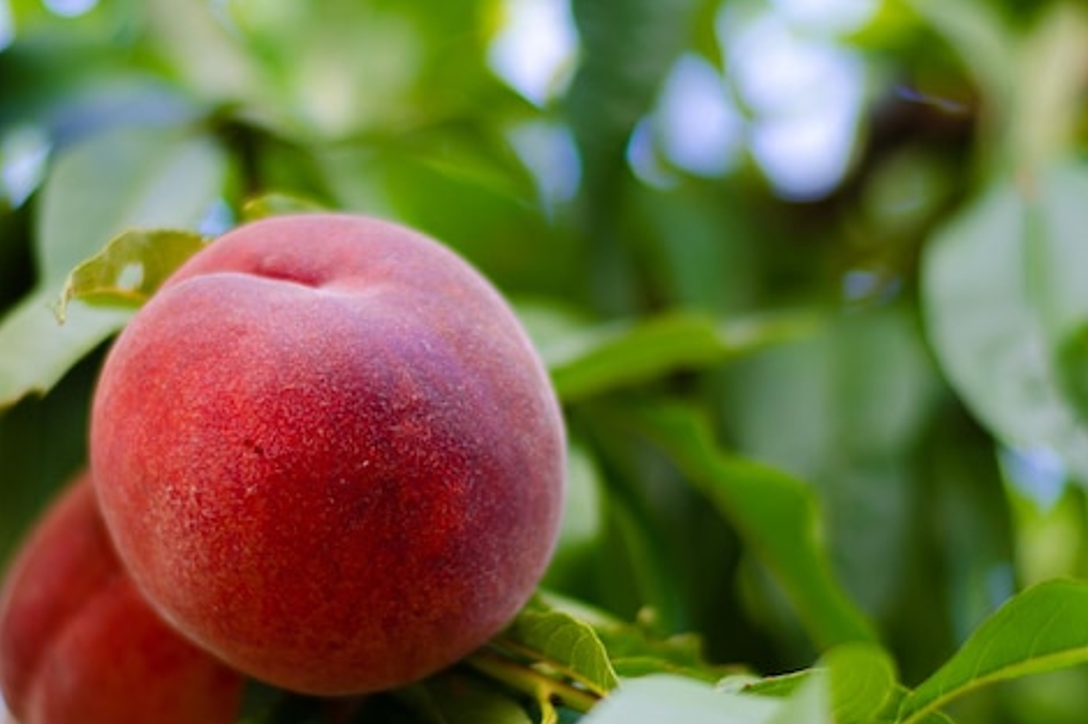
how wide the ripe red peach at <327, 452> is (inches)? Round it. Answer: 3
